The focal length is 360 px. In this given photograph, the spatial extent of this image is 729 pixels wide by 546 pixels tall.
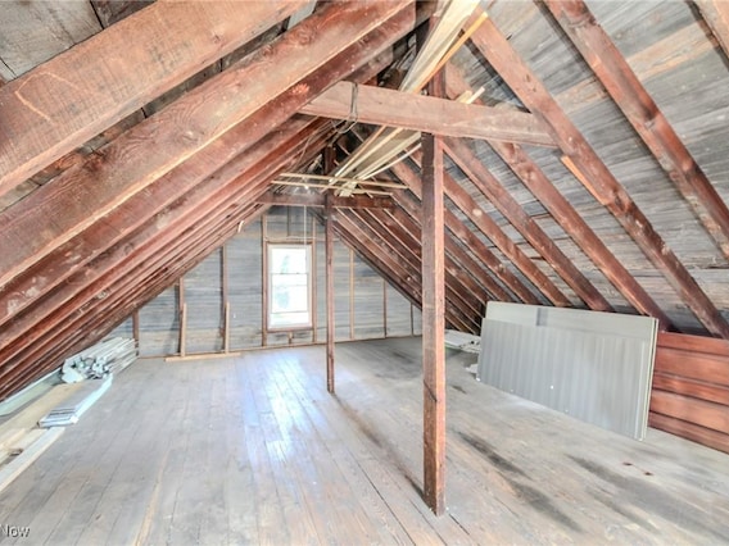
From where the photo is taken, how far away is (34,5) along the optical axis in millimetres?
631

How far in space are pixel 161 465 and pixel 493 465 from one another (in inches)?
96.0

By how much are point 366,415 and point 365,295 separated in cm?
401

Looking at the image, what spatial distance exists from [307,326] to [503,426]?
14.5 ft

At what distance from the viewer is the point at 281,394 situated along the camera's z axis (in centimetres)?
427

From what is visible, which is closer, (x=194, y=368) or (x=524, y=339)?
(x=524, y=339)

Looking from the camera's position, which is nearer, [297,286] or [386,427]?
[386,427]

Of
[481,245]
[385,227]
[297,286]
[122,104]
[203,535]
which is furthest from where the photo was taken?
[297,286]

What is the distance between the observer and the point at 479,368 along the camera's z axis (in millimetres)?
4733

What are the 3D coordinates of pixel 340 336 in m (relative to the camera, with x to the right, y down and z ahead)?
(-0.47, 1.26, 7.24)

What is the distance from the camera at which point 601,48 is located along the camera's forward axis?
173 cm

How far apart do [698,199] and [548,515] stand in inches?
79.0

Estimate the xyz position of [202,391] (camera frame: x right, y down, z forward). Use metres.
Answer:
(-1.95, 1.43, 4.41)

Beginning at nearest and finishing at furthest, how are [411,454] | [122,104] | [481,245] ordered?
[122,104] < [411,454] < [481,245]

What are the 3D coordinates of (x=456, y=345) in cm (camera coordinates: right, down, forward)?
(154, 122, 609)

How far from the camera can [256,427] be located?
11.0ft

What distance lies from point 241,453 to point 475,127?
2.89m

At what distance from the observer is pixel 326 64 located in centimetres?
161

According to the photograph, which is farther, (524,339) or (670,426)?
(524,339)

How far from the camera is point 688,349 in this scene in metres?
3.05

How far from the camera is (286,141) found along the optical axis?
2222 mm

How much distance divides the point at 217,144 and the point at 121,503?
2.29m

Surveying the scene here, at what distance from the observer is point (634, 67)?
1719 millimetres
